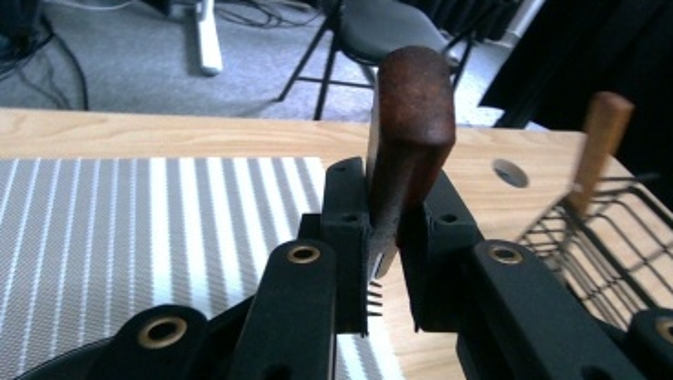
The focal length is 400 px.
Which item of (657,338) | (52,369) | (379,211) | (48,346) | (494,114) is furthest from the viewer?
(494,114)

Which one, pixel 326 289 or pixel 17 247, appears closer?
pixel 326 289

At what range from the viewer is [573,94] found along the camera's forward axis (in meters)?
1.48

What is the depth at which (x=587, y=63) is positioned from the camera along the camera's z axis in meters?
1.39

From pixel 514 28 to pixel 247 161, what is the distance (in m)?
2.70

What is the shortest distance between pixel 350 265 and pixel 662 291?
19.10 inches

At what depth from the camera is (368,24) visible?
107.5 cm

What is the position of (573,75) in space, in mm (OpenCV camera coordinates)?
(888, -428, 1449)

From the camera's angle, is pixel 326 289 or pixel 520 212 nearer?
pixel 326 289

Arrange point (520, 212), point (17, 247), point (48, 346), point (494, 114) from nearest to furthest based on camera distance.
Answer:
point (48, 346), point (17, 247), point (520, 212), point (494, 114)

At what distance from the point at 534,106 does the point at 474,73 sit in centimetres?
75.0

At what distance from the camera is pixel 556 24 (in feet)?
4.21

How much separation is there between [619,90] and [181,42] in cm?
159.8

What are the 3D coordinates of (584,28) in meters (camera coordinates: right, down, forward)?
(0.798, -0.521, 1.238)

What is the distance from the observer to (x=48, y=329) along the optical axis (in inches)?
8.90

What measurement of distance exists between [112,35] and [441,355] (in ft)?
5.22

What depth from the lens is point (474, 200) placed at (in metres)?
0.42

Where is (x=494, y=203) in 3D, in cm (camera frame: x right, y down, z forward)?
(17.3, 1.5, 42.9)

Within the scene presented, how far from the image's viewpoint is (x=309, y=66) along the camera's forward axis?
5.330 ft

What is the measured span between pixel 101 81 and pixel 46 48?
228 mm

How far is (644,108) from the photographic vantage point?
1267mm

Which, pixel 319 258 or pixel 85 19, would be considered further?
pixel 85 19

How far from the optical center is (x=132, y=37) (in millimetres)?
1450
